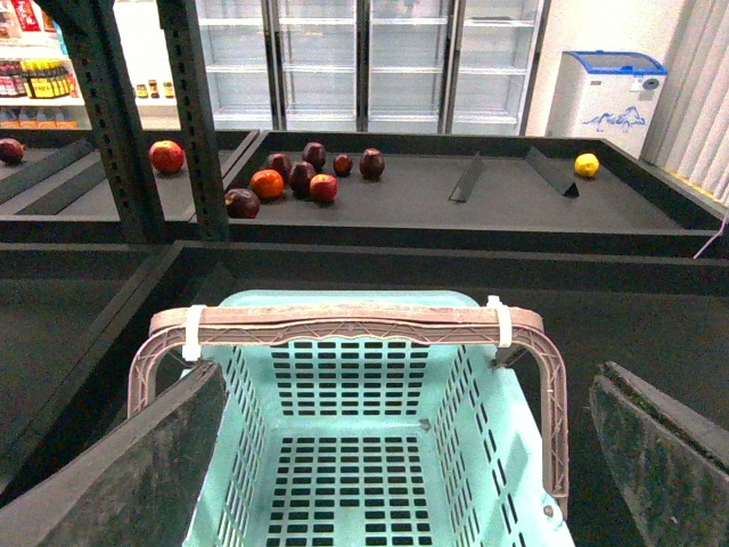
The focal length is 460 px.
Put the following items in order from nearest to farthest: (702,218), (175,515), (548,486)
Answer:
(175,515), (548,486), (702,218)

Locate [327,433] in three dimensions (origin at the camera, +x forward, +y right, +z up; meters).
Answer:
(0.568, -0.045, -0.193)

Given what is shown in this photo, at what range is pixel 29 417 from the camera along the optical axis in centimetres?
50.6

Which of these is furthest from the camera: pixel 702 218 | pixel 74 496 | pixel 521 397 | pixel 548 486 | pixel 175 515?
pixel 702 218

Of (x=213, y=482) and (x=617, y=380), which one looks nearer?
(x=617, y=380)

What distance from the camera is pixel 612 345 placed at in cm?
72.3

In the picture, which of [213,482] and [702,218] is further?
[702,218]

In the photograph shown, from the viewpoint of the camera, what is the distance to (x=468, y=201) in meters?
1.222

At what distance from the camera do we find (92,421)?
55.7cm

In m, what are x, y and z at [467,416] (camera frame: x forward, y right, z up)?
(0.453, 0.104, -0.137)

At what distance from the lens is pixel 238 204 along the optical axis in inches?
40.94

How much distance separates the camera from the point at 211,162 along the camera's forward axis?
31.09 inches

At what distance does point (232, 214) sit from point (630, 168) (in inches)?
43.92

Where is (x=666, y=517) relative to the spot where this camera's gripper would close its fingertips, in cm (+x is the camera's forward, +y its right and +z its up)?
(-2.3, 4.4, -2.0)

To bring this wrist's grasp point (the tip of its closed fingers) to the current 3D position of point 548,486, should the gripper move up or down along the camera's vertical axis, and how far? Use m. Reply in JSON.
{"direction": "down", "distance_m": 0.114}

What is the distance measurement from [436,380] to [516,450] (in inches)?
7.92

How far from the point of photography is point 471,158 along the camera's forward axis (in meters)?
1.527

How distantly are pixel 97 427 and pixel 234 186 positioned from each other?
711mm

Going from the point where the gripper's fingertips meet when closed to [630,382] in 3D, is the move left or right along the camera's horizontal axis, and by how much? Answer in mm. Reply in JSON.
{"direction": "right", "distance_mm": 43}

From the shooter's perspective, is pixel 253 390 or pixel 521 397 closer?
pixel 521 397

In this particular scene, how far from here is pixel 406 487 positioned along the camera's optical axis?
1.671ft

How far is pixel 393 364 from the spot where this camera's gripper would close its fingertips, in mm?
446

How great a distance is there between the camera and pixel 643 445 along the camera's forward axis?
0.083 m

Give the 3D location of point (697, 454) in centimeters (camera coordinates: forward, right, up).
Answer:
(7.2, 5.3, -2.8)

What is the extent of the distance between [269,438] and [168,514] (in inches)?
19.86

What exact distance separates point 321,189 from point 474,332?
93.9 centimetres

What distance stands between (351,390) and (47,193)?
1.159 m
